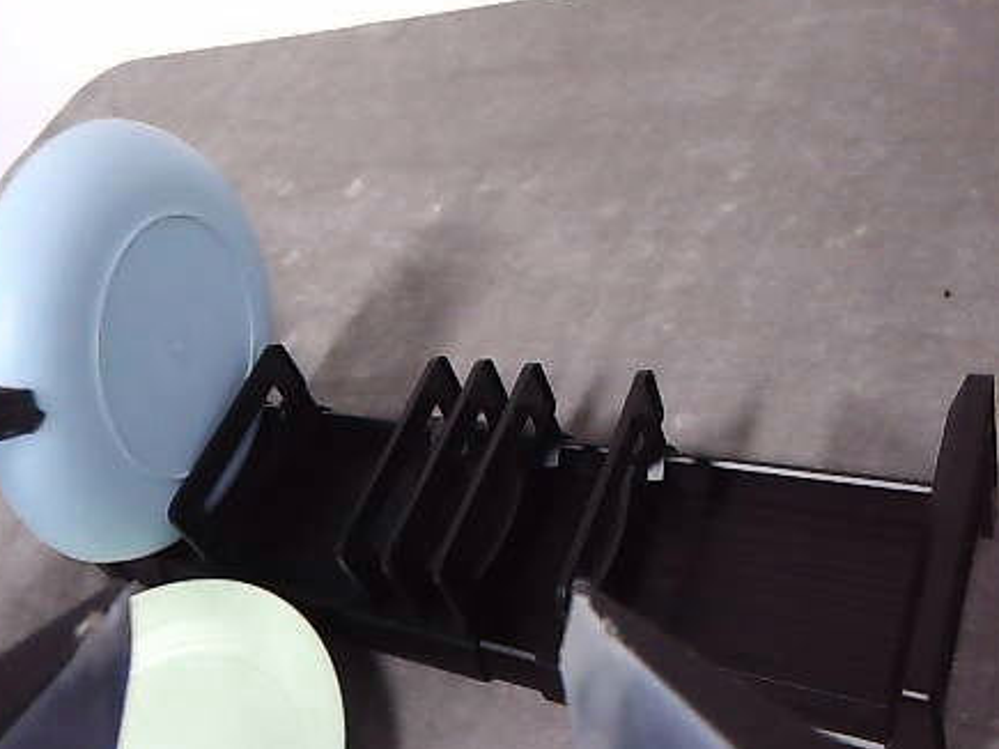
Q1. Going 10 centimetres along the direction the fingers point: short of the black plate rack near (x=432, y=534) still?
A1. Yes

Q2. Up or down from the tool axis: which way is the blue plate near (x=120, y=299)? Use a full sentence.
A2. To aim directly at the blue plate near (x=120, y=299), the end effector must shift, in its own frame, down.

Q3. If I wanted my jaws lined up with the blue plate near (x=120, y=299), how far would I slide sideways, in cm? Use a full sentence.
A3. The side-to-side move that centers the gripper on the blue plate near (x=120, y=299) is 9.2 centimetres left.

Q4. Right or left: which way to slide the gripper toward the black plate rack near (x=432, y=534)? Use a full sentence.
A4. With the gripper as reference, the black plate rack near (x=432, y=534) sits to the right.

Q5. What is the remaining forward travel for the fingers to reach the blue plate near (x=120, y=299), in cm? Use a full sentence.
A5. In the gripper's forward direction, the gap from the tips to the blue plate near (x=120, y=299) measures 29.0 centimetres.

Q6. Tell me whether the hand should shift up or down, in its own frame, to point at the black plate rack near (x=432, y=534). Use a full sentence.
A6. To aim directly at the black plate rack near (x=432, y=534), the end effector must shift, in its own frame, down.

